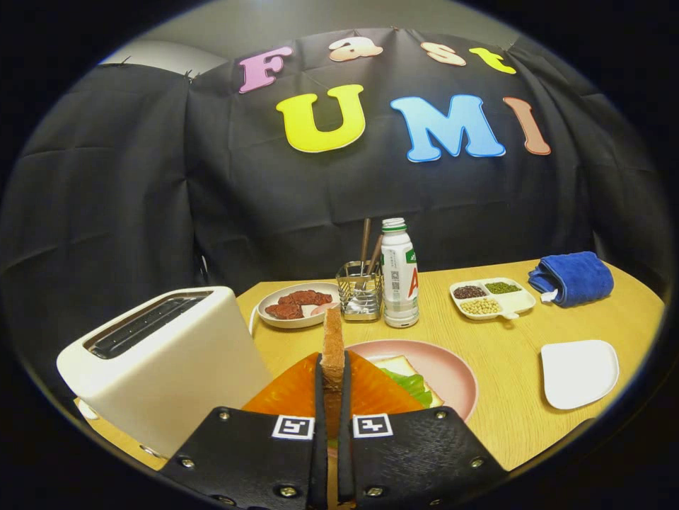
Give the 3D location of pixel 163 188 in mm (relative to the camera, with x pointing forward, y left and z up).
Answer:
(654, 688, 303)

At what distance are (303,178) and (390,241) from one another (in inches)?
19.70

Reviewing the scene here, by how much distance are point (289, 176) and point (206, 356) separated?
0.711 metres

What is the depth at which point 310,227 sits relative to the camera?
75.7 cm

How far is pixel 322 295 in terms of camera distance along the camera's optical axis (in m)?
0.559

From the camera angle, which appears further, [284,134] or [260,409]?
[284,134]

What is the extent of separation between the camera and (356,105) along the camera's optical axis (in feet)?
2.102

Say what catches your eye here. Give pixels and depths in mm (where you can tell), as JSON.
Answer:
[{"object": "pink plate", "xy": [450, 368], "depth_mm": 217}, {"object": "greens", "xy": [409, 385]}]

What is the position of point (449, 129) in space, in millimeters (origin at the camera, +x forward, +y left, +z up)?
(585, -372, 487)

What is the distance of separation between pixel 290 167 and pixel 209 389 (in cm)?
75.9

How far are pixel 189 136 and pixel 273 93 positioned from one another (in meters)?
0.433

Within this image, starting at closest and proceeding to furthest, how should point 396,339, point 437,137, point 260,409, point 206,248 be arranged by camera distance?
1. point 260,409
2. point 396,339
3. point 437,137
4. point 206,248

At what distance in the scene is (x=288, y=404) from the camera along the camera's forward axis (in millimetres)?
77

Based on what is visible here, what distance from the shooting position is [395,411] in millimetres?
70

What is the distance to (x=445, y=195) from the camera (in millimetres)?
652

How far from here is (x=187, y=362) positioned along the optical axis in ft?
0.413

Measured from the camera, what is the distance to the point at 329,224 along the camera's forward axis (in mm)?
746

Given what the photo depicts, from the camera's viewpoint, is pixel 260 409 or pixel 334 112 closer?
pixel 260 409
